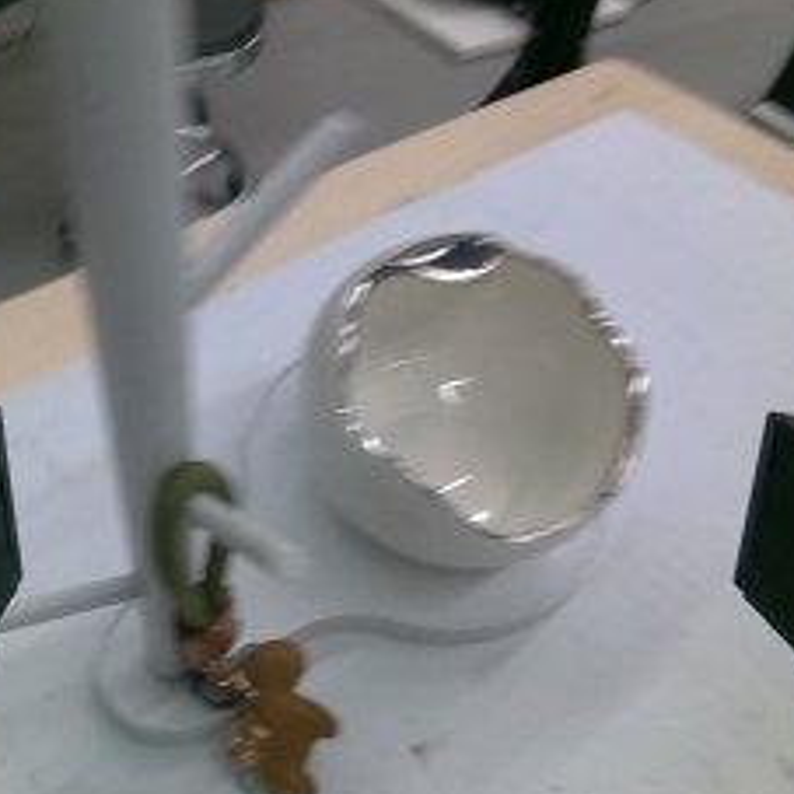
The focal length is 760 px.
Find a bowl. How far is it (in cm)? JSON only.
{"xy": [473, 393], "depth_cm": 33.4}
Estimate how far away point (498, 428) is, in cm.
32.8
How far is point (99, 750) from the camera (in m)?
0.27
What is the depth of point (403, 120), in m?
1.81
